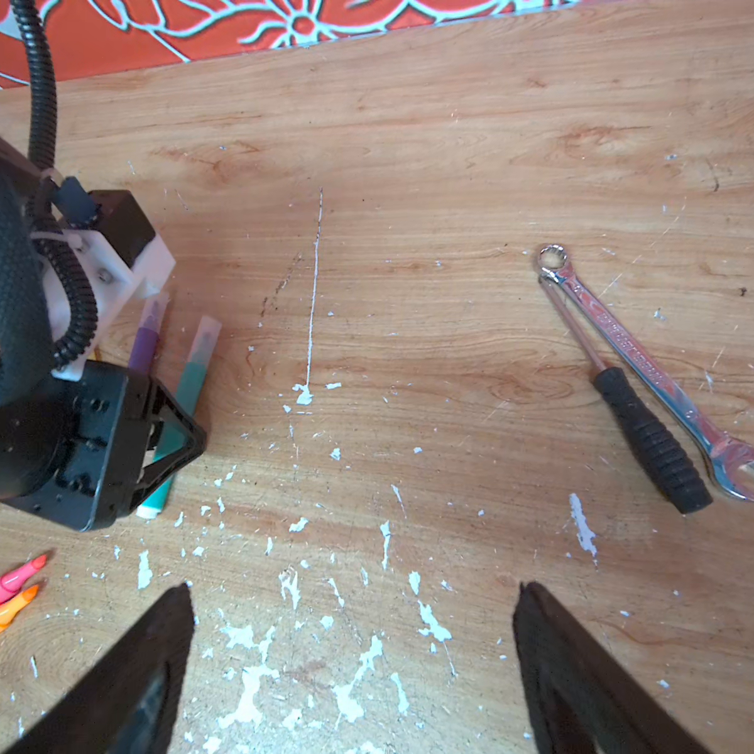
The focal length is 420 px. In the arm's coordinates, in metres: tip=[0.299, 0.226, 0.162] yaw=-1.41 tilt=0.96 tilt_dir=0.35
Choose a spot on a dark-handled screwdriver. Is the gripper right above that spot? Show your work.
Dark-handled screwdriver: at (667, 464)
Spot straight below the gripper: (424, 598)
Gap right in the image: about 0.123 m
Gap up in the image: about 0.054 m
Image right, in the arm's axes = (cos(yaw), sin(yaw)) = (cos(-1.41), sin(-1.41)) = (0.160, -0.987)
Image up, in the arm's axes = (-sin(yaw), cos(yaw)) = (0.987, 0.160)
Move = gap right * image right + gap up * image up = 0.123 * (0.160, -0.987) + 0.054 * (0.987, 0.160) = (0.073, -0.113) m
New position = tip + move = (0.299, 0.226) + (0.073, -0.113) = (0.372, 0.113) m
Length of the move = sqrt(0.073^2 + (-0.113)^2) = 0.135 m
Lined up (within 0.02 m)? 0.135 >= 0.02, so no
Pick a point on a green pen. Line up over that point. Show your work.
Green pen: at (207, 333)
Spot straight below the gripper: (424, 598)
Gap right in the image: about -0.147 m
Gap up in the image: about 0.167 m
Image right, in the arm's axes = (cos(yaw), sin(yaw)) = (cos(-1.41), sin(-1.41)) = (0.160, -0.987)
Image up, in the arm's axes = (-sin(yaw), cos(yaw)) = (0.987, 0.160)
Move = gap right * image right + gap up * image up = -0.147 * (0.160, -0.987) + 0.167 * (0.987, 0.160) = (0.141, 0.172) m
New position = tip + move = (0.299, 0.226) + (0.141, 0.172) = (0.440, 0.398) m
Length of the move = sqrt(0.141^2 + 0.172^2) = 0.222 m
Lined up to begin with (within 0.02 m)? 0.222 >= 0.02, so no
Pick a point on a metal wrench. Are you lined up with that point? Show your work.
Metal wrench: at (730, 453)
Spot straight below the gripper: (424, 598)
Gap right in the image: about 0.158 m
Gap up in the image: about 0.060 m
Image right, in the arm's axes = (cos(yaw), sin(yaw)) = (cos(-1.41), sin(-1.41)) = (0.160, -0.987)
Image up, in the arm's axes = (-sin(yaw), cos(yaw)) = (0.987, 0.160)
Move = gap right * image right + gap up * image up = 0.158 * (0.160, -0.987) + 0.060 * (0.987, 0.160) = (0.084, -0.146) m
New position = tip + move = (0.299, 0.226) + (0.084, -0.146) = (0.383, 0.080) m
Length of the move = sqrt(0.084^2 + (-0.146)^2) = 0.168 m
Lined up (within 0.02 m)? 0.168 >= 0.02, so no
